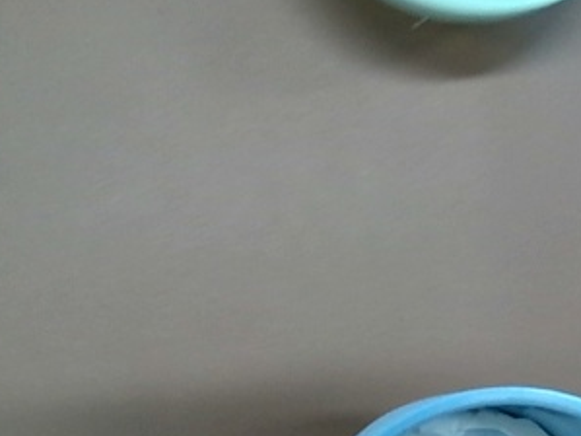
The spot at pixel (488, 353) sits 28.4 cm from the camera.
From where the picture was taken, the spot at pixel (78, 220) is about 28.4 cm away.
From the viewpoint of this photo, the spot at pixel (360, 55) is 29.2 cm away.
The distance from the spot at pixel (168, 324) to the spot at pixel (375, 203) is 9.0 cm.
